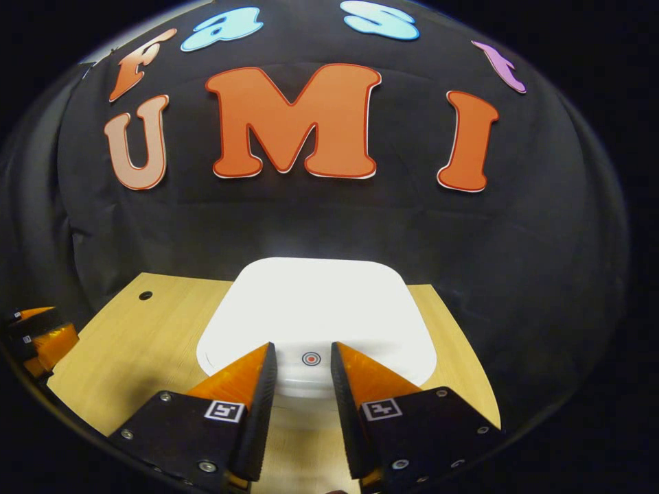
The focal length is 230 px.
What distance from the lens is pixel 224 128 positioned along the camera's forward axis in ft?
1.119

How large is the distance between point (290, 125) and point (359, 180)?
182 millimetres

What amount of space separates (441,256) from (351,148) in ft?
1.339

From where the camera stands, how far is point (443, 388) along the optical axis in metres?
0.066

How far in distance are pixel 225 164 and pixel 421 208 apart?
1.453 ft

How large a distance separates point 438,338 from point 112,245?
1107mm

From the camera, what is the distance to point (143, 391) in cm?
24.8

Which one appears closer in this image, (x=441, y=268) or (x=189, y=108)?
(x=189, y=108)

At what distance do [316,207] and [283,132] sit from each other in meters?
0.193

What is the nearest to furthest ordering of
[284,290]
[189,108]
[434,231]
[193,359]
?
1. [284,290]
2. [189,108]
3. [193,359]
4. [434,231]

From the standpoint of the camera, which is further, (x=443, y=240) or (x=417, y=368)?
(x=443, y=240)

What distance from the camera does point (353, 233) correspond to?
510 millimetres

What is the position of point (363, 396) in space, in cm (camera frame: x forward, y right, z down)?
(7.6, 1.8, 7.5)

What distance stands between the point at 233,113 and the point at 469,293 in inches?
35.32

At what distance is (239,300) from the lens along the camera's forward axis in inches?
8.41

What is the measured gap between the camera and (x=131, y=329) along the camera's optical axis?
41.1 centimetres

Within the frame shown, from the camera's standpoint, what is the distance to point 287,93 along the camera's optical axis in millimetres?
304

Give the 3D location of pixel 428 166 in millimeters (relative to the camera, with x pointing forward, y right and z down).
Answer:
(408, 216, -193)

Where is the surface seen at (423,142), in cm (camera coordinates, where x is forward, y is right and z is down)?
(37.3, 20.1, -24.0)

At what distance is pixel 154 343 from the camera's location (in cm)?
39.0

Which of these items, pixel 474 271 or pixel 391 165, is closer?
pixel 391 165

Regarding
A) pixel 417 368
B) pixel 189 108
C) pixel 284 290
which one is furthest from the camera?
pixel 189 108

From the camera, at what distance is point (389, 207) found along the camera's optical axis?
0.469 meters
